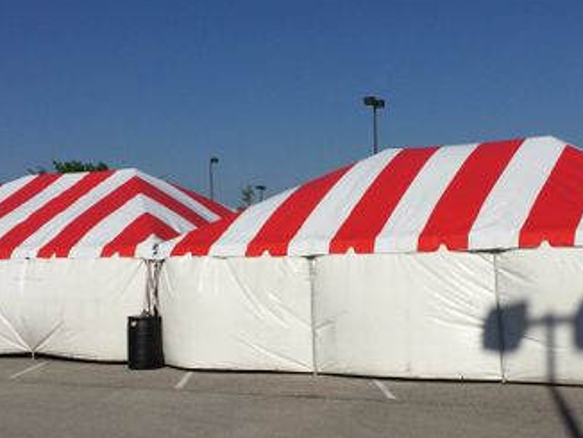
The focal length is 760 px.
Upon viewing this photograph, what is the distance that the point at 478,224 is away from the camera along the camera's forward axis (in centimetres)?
1021

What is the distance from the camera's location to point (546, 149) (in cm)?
1169

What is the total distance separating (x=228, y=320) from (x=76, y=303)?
3374 mm

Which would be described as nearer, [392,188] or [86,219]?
[392,188]

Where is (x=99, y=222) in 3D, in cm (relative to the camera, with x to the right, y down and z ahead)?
(-359, 8, 1449)

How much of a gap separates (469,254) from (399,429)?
130 inches

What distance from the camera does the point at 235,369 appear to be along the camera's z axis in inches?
460

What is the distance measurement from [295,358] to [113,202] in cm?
582

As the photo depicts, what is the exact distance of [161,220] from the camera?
565 inches

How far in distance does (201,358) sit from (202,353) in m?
0.10

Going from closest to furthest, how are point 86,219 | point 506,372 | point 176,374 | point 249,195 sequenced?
point 506,372 < point 176,374 < point 86,219 < point 249,195

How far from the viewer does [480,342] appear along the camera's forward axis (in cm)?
1006

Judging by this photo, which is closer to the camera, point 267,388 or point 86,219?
point 267,388

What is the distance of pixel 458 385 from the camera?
10.0m

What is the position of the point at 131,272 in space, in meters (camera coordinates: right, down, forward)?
(-2.73, 0.93, 13.15)

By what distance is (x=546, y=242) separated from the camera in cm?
958

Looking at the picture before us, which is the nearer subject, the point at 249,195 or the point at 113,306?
the point at 113,306

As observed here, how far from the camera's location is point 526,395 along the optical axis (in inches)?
358

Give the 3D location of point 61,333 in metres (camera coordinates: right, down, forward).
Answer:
(-4.10, 2.06, 13.76)

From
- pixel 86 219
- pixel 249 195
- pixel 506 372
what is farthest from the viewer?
pixel 249 195

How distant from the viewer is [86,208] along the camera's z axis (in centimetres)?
1532

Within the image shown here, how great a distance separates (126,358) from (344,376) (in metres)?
4.23

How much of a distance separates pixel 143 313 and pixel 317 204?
3530 millimetres
